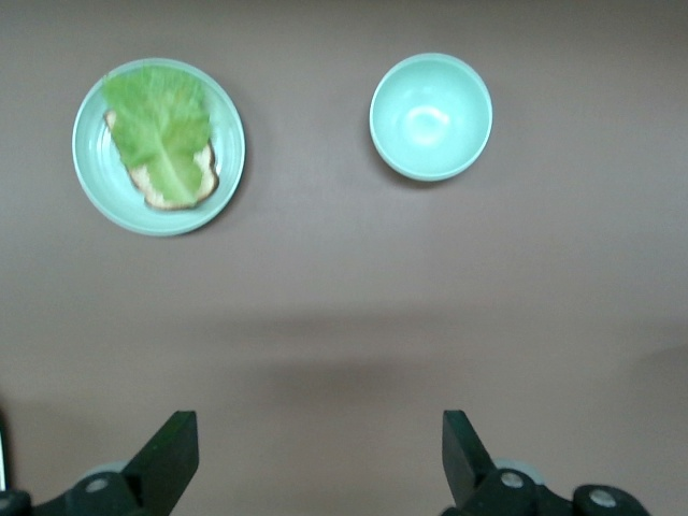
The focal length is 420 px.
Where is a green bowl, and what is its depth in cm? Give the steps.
Pixel: (431, 106)
Endpoints: (370, 116), (491, 116)
Apparent span = 491 − 370 = 121 px
Actual span ≈ 13.5 cm
Depth = focal length × actual span ÷ apparent span = 420 × 13.5 ÷ 121 = 46.9 cm
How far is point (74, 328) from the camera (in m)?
0.52
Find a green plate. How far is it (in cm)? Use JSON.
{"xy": [109, 187], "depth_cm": 49.7}
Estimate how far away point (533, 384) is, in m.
0.54
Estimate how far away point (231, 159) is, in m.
0.50
